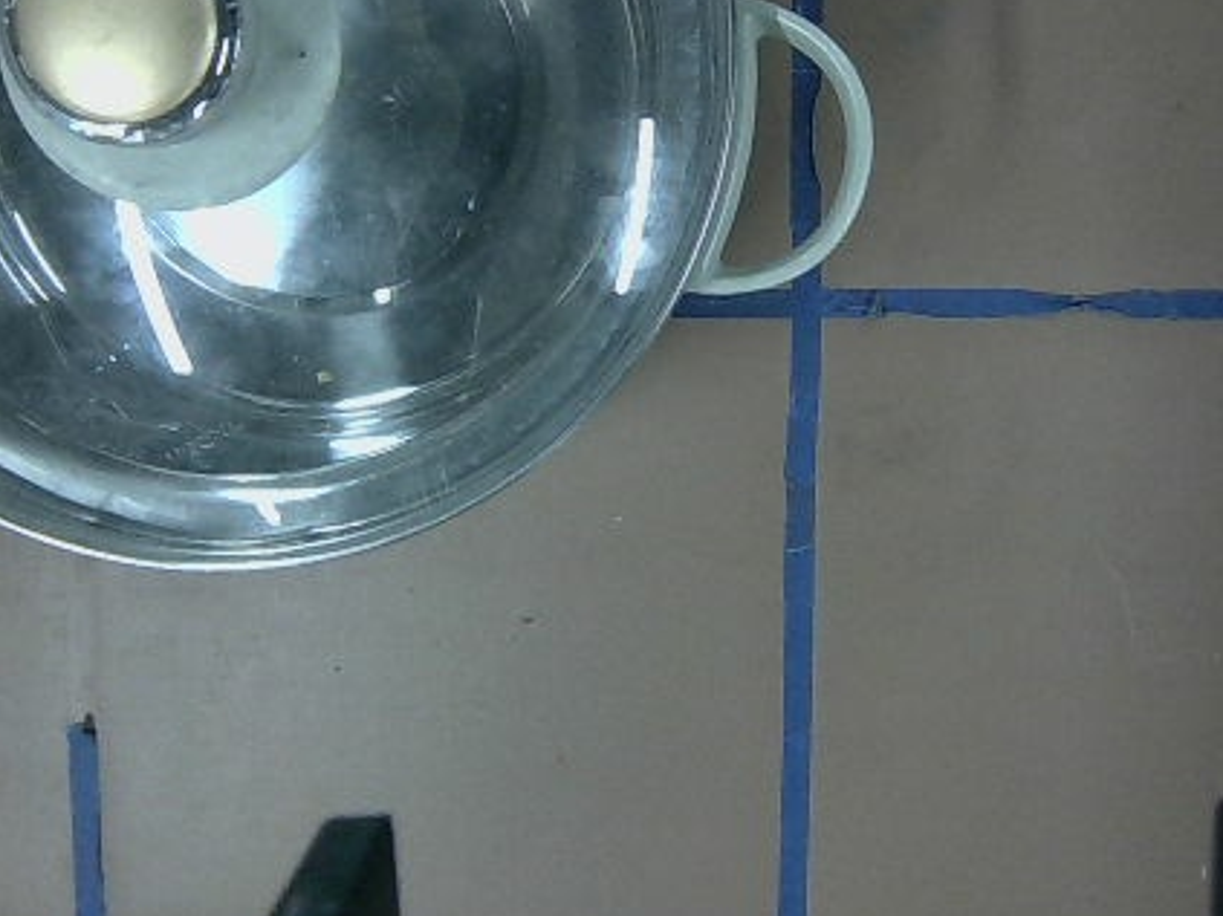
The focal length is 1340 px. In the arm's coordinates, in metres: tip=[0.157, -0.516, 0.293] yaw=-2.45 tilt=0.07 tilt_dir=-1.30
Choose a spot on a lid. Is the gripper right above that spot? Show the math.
Lid: at (250, 41)
Going straight down, the gripper lands at: (718, 494)
Gap right in the image ≈ -0.092 m
Gap up in the image ≈ 0.114 m
Image right, in the arm's axes = (cos(yaw), sin(yaw)) = (cos(-2.45), sin(-2.45)) = (-0.770, -0.638)
Image up, in the arm's axes = (-sin(yaw), cos(yaw)) = (0.638, -0.770)
Move = gap right × image right + gap up × image up = -0.092 × (-0.770, -0.638) + 0.114 × (0.638, -0.770) = (0.144, -0.029) m
New position = tip + move = (0.157, -0.516) + (0.144, -0.029) = (0.301, -0.545) m
Length of the move = √(0.144² + (-0.029)²) = 0.147 m
Lined up (within 0.02 m)? 0.147 ≥ 0.02, so no
